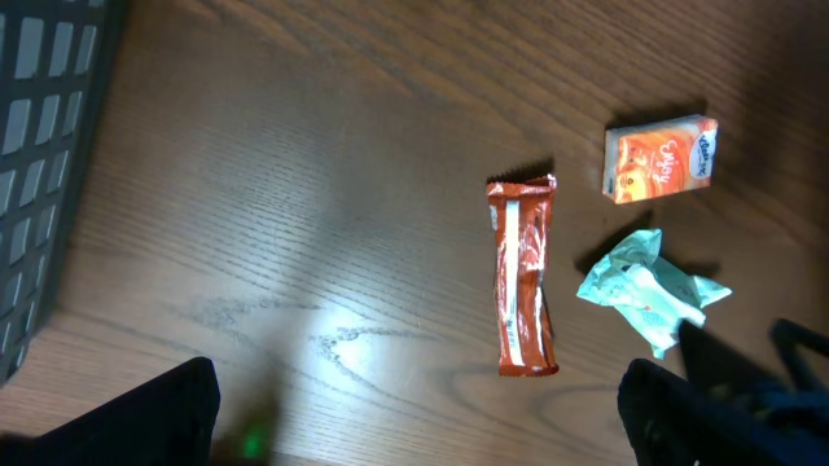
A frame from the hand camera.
### If you swept your gaze across the photo from one side edge to the other, which edge, right or left, should you start from to reach the orange tissue pack seen at column 661, row 153 as early as possible?
right

### If fog creeps into the image from the bottom edge, which of the pale teal-and-white foil packet seen at column 635, row 282 or the orange tissue pack seen at column 661, row 153 is swallowed first?
the pale teal-and-white foil packet

### Sliding a ruler held flat across the picture from its top edge downward, which of the pale teal-and-white foil packet seen at column 635, row 282 or the orange tissue pack seen at column 661, row 153 does the ruler reach first?
the orange tissue pack

